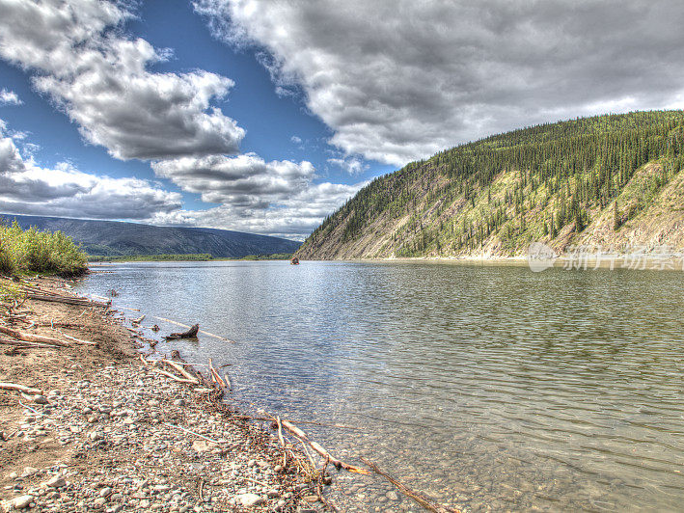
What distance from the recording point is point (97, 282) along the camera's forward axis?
7520cm

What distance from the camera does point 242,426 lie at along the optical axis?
10.9 meters

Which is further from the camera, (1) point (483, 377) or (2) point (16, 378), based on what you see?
(1) point (483, 377)

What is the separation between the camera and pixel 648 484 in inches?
299

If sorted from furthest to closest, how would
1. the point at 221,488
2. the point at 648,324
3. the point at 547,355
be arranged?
1. the point at 648,324
2. the point at 547,355
3. the point at 221,488

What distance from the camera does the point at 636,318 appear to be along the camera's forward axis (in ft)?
81.9

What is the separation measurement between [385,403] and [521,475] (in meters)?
5.28

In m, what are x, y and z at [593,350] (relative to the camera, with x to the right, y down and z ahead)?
(13.00, 4.87, 17.99)

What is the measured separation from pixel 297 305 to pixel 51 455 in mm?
32446

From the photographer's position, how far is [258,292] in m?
55.2

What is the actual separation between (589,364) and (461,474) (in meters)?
11.3

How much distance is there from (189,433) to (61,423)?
9.94 feet

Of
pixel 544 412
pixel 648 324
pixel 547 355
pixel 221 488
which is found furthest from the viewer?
pixel 648 324

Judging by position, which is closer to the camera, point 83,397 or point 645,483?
point 645,483

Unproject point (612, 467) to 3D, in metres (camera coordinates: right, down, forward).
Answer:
(6.43, 5.02, 8.27)

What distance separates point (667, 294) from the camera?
36.0m

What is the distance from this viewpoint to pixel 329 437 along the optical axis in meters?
10.4

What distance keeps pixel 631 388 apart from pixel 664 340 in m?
9.09

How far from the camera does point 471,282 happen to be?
61009mm

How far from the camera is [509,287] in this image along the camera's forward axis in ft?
159

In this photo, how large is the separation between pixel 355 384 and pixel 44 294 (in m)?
31.6

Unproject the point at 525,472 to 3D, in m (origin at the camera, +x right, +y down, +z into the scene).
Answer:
(4.36, 5.13, 8.35)
